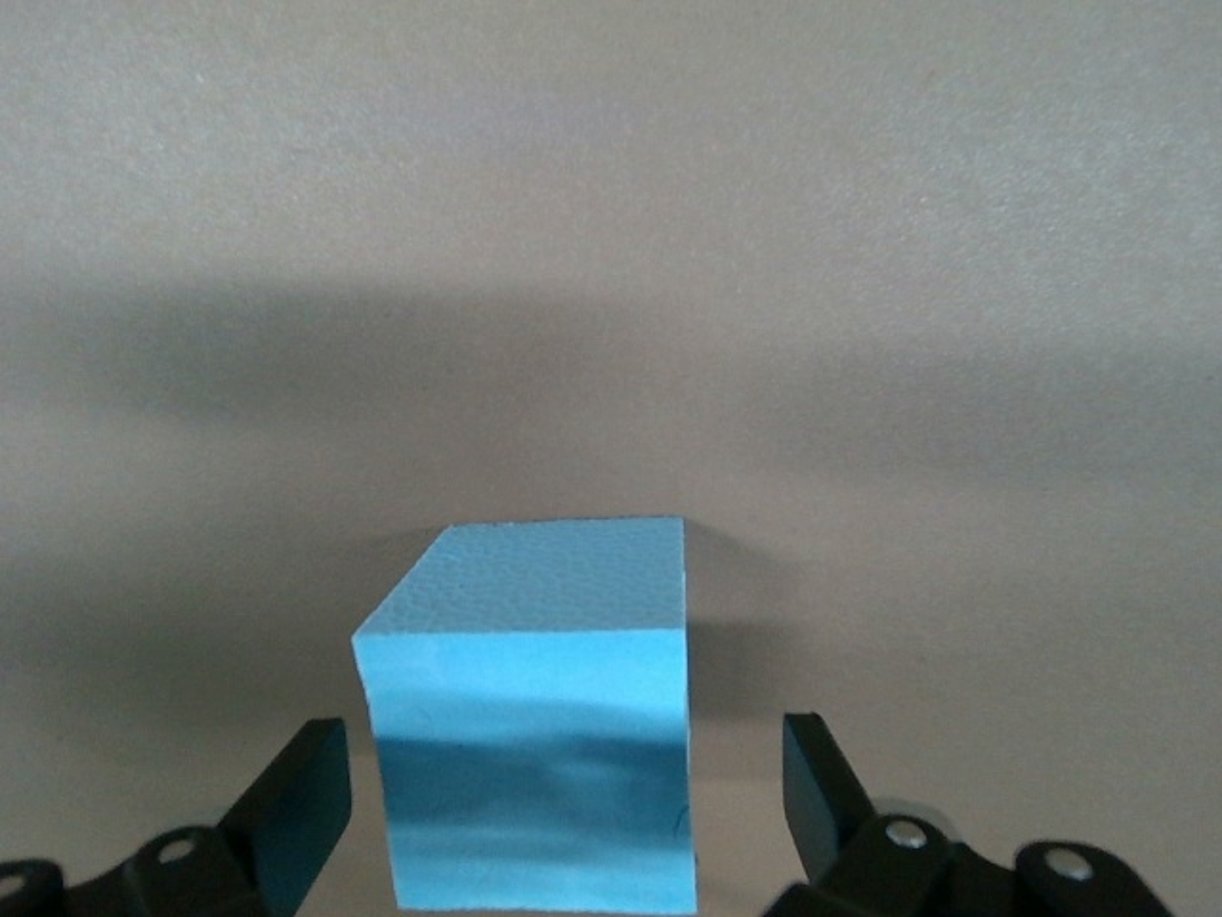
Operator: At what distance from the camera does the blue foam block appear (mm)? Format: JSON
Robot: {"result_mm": 127}
